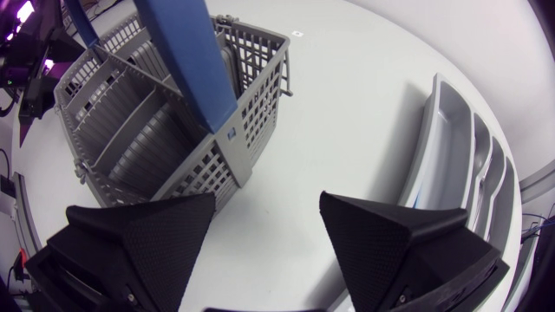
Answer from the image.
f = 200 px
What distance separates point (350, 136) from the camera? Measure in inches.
about 8.7 inches

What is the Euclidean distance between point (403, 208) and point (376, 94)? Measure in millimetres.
about 237 millimetres

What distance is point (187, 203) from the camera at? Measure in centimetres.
about 7.8 centimetres

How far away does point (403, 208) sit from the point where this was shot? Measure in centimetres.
about 6.2 centimetres

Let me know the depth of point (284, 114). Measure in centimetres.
about 23.3 centimetres

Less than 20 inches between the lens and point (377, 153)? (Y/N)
Y

